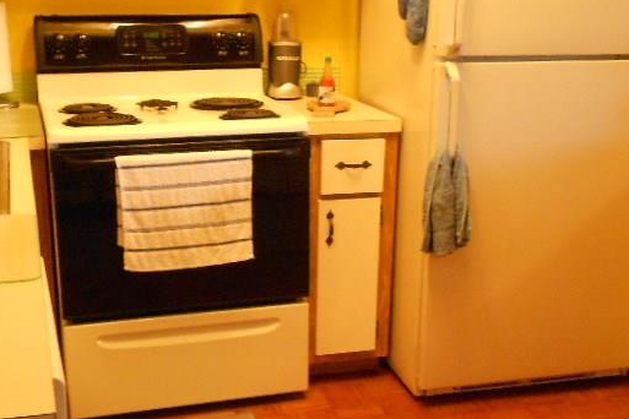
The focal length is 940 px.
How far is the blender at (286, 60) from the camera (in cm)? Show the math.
Edges: (286, 11), (284, 100)
Actual size: about 31.8 cm
Size in pixels = sqrt((286 - 284)^2 + (100 - 11)^2) = 89 px
Depth = focal length * actual size / size in pixels = 940 * 31.8 / 89 = 335.9 cm
